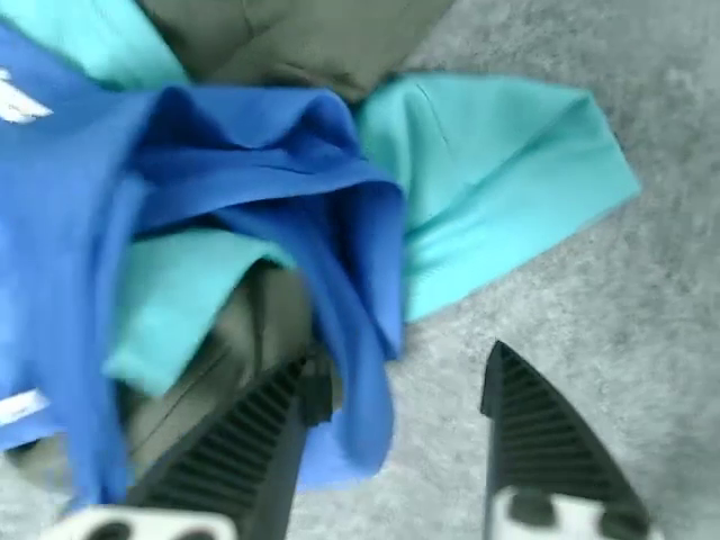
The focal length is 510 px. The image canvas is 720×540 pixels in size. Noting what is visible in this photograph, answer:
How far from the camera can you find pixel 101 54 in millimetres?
160

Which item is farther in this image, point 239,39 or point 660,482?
point 660,482

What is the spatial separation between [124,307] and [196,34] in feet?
0.319

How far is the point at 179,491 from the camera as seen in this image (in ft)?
0.264

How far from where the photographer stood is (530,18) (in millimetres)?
163

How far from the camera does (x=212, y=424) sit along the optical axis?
0.094 metres

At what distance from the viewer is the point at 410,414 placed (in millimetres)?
224

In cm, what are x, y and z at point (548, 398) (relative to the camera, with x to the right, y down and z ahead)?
(4.0, 2.7, 10.4)

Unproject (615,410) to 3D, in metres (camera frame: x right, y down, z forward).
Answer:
(0.116, 0.063, 0.224)

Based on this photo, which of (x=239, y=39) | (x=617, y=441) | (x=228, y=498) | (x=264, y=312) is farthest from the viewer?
(x=617, y=441)

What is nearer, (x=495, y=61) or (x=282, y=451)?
(x=282, y=451)

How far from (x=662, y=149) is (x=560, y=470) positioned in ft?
0.475

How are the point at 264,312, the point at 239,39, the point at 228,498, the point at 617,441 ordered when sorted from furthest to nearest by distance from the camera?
the point at 617,441 → the point at 239,39 → the point at 264,312 → the point at 228,498

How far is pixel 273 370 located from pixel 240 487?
33 mm

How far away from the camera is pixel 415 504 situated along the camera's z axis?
244mm

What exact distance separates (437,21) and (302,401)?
4.84 inches

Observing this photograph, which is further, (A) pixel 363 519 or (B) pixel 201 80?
(A) pixel 363 519

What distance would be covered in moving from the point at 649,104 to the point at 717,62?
0.024m

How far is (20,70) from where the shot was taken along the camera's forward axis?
0.528ft

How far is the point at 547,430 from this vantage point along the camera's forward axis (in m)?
0.095

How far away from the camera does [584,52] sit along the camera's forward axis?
0.168 m

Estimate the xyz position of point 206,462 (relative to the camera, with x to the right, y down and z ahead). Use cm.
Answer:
(-2.4, 3.3, 8.6)

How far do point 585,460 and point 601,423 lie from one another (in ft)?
0.530
